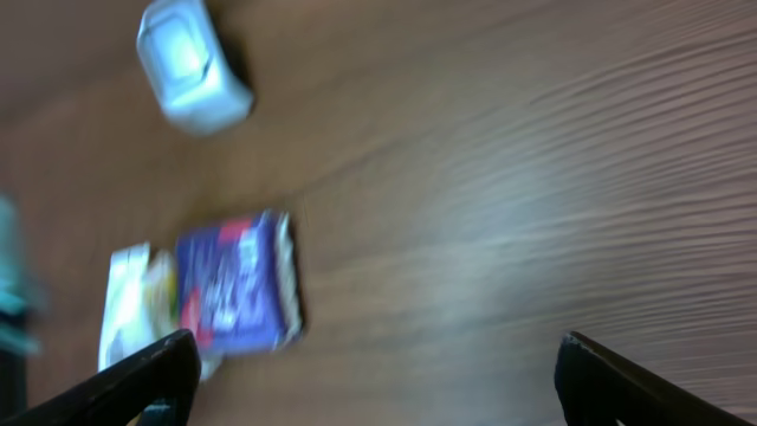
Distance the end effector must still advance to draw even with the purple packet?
24.3 cm
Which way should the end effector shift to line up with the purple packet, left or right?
left
